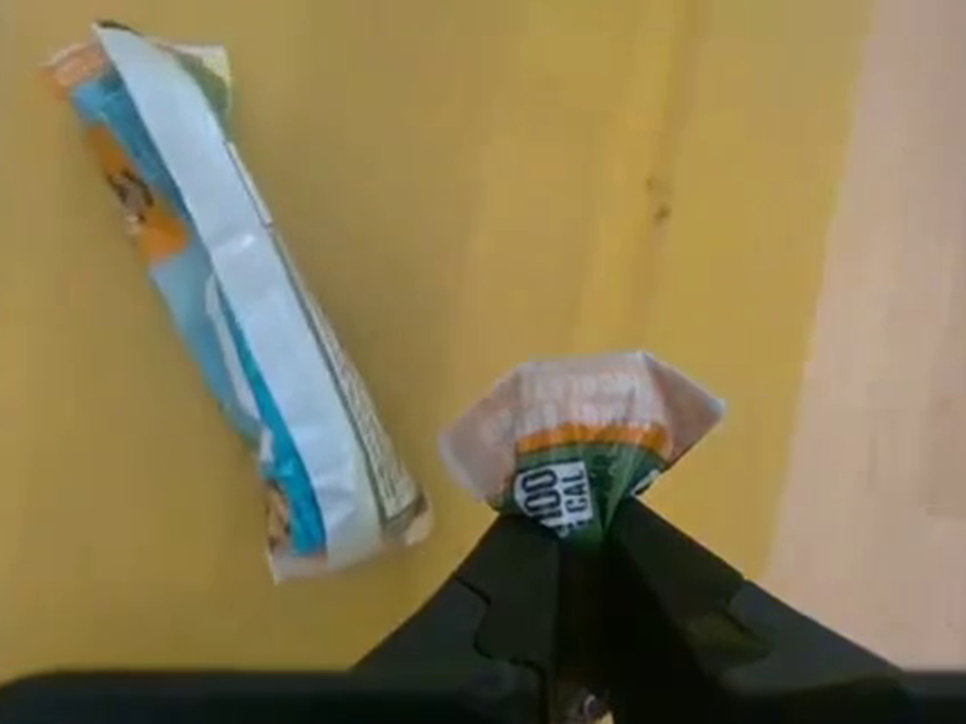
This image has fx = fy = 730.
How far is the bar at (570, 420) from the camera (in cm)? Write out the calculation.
Real size ≈ 2.2 cm
Endpoints: (519, 367), (638, 491)
Apparent size = √((638 − 519)² + (491 − 367)²) = 172 px
Depth = focal length × real size / apparent size = 730 × 2.2 / 172 = 9.3 cm
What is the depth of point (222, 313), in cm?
16.0
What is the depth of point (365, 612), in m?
0.189
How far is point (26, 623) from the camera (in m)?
0.177
